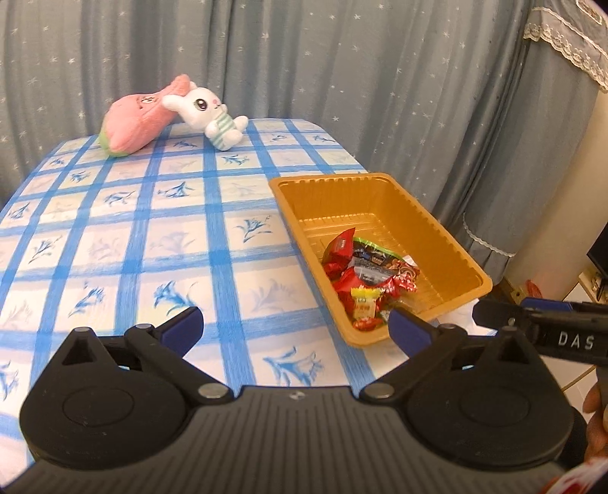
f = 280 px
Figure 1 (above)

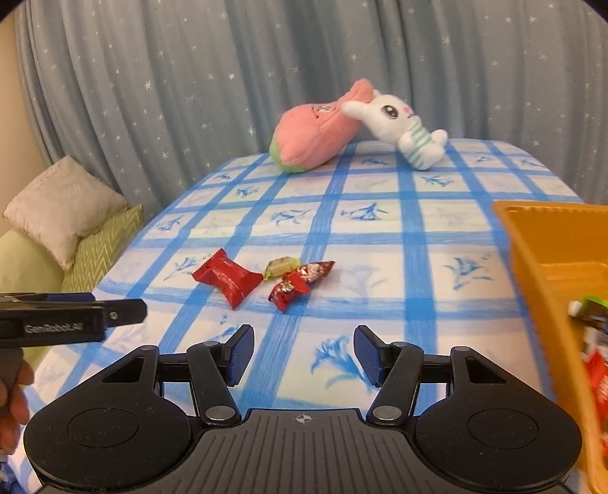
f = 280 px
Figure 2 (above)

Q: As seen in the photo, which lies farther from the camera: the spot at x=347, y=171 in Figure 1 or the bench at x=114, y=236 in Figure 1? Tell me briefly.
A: The spot at x=347, y=171 in Figure 1, it's more distant.
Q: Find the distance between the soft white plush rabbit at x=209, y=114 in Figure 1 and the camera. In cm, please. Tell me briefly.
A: Around 51.1 centimeters.
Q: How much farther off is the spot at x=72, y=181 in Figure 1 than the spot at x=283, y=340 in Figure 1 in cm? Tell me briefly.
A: Around 15.8 centimeters deeper.
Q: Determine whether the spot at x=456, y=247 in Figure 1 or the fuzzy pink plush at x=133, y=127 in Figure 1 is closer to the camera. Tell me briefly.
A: That would be the spot at x=456, y=247 in Figure 1.
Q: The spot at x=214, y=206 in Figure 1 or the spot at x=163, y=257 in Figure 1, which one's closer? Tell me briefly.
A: Should be the spot at x=163, y=257 in Figure 1.
